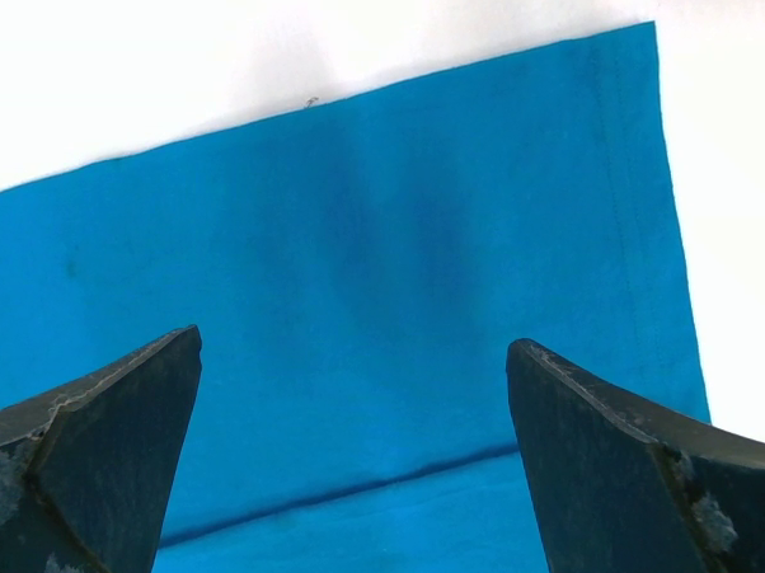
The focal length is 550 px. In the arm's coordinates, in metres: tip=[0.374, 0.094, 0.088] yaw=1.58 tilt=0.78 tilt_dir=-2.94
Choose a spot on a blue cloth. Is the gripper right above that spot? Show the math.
Blue cloth: pixel (353, 234)
Going straight down, the gripper lands at: (388, 305)
Offset right in the picture ~ -0.014 m
Offset up in the picture ~ 0.028 m
Picture right, in the arm's axes = (cos(yaw), sin(yaw)) = (cos(1.58), sin(1.58)) = (-0.009, 1.000)
Picture up, in the arm's axes = (-sin(yaw), cos(yaw)) = (-1.000, -0.009)
Move = offset right * picture right + offset up * picture up = -0.014 * (-0.009, 1.000) + 0.028 * (-1.000, -0.009) = (-0.028, -0.014) m
Goal = tip + move = (0.374, 0.094) + (-0.028, -0.014) = (0.346, 0.080) m
Distance to move = sqrt((-0.028)**2 + (-0.014)**2) = 0.031 m
Lined up (within 0.02 m)? 0.031 >= 0.02, so no
